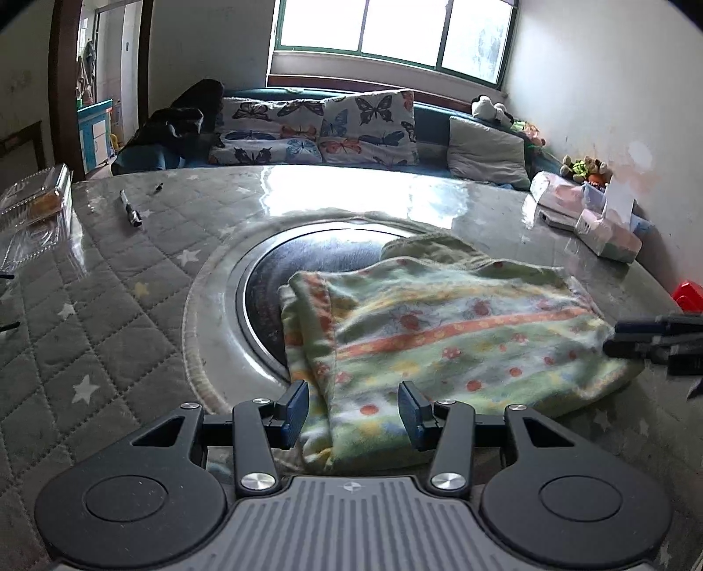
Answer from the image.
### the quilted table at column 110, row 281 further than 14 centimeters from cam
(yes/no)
yes

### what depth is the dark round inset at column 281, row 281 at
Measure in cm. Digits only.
27.8

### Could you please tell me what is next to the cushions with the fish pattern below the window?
The patterned cushions below the window actually have butterflies on them, not fish, and a plain pale cushion sits to their right.

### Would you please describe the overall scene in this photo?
A gripper is positioned over a table with a quilted, star-patterned cover, and a colourful striped cloth lies bunched up in front of it. Behind the table is a seat with patterned cushions beneath a bright window. Soft toys and tissue packs can be seen towards the right, and a doorway is at the upper left.

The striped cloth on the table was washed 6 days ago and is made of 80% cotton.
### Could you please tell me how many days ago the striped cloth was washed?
The striped cloth was washed 6 days ago.

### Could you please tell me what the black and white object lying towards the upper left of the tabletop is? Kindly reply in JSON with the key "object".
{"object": "pen or marker"}

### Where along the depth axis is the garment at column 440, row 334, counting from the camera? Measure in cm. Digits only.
22.5

